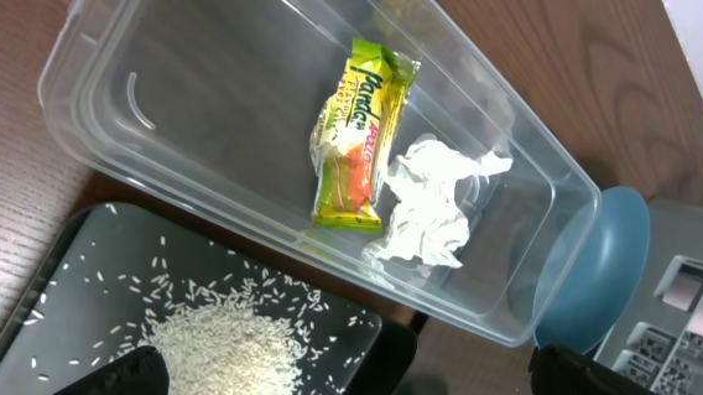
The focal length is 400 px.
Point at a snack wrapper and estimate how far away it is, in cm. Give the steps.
Location: (355, 129)
Endpoints: (314, 126), (390, 144)
Size in the image = sqrt((390 - 314)**2 + (144 - 126)**2) = 78 px
True size ~ 5.2 cm
Depth = focal length * true size / size in the image = 400 * 5.2 / 78 = 26.7 cm
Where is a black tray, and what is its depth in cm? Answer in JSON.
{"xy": [108, 243], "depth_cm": 23.7}
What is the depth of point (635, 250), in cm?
47.3
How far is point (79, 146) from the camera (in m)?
0.218
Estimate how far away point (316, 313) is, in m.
0.326
